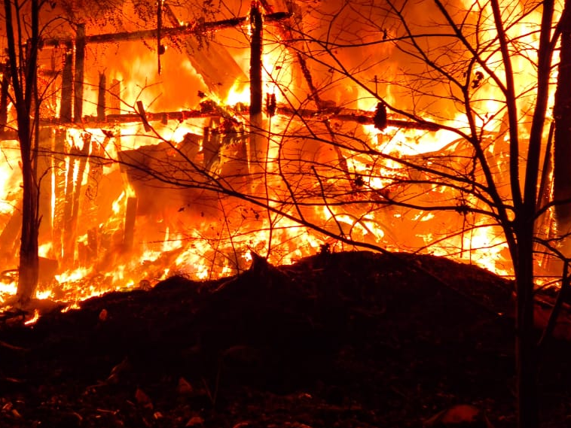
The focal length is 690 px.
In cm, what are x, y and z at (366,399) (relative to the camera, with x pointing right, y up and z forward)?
(52, -125, 487)

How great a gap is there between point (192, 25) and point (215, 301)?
12.6 ft

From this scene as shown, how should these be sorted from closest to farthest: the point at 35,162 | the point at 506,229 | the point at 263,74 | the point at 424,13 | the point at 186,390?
the point at 506,229
the point at 186,390
the point at 35,162
the point at 263,74
the point at 424,13

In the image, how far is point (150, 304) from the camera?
657 centimetres

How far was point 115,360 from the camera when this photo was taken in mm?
5533

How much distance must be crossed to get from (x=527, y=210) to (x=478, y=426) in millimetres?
1887

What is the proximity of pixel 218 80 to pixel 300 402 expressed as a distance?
22.8 ft

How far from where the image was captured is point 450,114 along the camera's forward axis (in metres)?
10.9

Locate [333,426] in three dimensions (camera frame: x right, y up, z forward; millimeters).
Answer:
(263, -1268, 4266)

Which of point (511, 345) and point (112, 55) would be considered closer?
point (511, 345)

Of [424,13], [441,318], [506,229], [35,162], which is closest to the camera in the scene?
[506,229]

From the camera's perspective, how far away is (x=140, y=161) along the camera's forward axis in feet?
31.3

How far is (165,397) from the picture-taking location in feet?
15.9

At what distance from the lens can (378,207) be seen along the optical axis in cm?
356

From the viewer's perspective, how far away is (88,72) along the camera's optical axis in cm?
992

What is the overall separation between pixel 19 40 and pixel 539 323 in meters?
6.37

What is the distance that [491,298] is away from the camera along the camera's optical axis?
637 centimetres

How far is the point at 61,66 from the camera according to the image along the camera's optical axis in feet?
33.4

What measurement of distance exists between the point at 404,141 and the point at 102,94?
425cm

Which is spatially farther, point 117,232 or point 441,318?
point 117,232

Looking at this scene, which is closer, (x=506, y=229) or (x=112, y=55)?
(x=506, y=229)

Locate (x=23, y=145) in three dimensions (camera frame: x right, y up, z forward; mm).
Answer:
(-3151, 825, 7890)

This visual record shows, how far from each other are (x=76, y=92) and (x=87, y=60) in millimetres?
542
